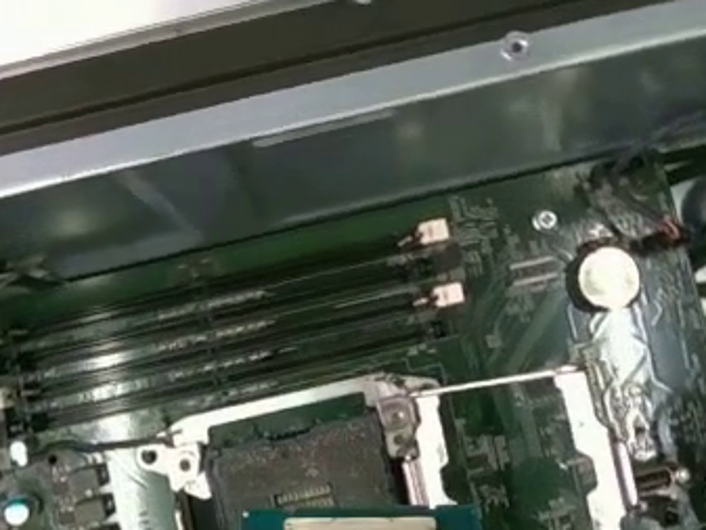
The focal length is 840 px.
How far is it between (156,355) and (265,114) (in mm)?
159

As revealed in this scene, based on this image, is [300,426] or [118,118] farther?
[300,426]

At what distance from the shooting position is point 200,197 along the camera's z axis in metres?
0.21

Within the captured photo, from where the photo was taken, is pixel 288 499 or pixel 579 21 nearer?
pixel 579 21

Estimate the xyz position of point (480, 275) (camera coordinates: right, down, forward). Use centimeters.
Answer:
(4.2, 0.4, 28.1)

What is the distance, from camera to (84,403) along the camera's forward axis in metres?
0.27

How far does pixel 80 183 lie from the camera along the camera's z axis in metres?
0.13

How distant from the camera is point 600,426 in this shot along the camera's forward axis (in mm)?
229

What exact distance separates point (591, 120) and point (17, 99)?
15.6cm

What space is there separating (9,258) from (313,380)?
0.337ft

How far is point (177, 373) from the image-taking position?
0.27m

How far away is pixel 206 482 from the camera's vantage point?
0.873 feet

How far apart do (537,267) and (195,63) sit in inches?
6.91

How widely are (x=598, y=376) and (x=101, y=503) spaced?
168 millimetres

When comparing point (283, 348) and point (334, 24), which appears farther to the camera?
point (283, 348)

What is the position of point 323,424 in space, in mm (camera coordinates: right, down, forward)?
(-10, 52, 269)

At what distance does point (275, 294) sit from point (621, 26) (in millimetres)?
163

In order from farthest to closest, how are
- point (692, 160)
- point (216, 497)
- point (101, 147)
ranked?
point (692, 160), point (216, 497), point (101, 147)

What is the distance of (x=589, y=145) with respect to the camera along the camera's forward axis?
0.27m

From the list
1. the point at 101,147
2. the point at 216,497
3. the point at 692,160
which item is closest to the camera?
the point at 101,147

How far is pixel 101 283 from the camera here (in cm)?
27.5

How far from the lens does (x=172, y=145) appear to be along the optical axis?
0.429 ft

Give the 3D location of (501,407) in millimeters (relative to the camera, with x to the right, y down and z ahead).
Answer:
(49, 47, 276)
